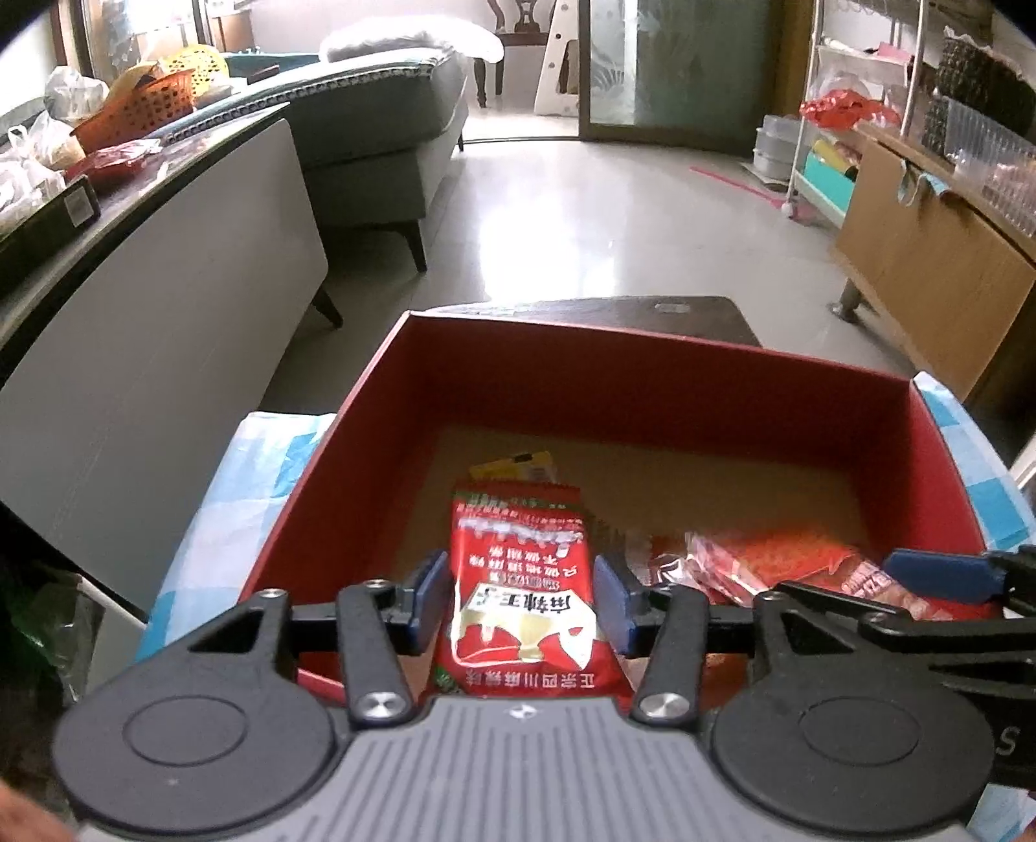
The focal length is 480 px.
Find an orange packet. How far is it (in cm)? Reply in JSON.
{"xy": [777, 557], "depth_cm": 19.5}
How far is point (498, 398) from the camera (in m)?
0.26
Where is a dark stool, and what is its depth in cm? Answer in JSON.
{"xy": [680, 315], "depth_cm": 37.0}
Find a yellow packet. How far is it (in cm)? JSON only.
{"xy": [515, 465], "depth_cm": 25.0}
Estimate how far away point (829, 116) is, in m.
0.67
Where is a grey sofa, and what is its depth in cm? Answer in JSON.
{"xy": [382, 130], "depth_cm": 60.9}
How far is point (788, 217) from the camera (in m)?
1.06
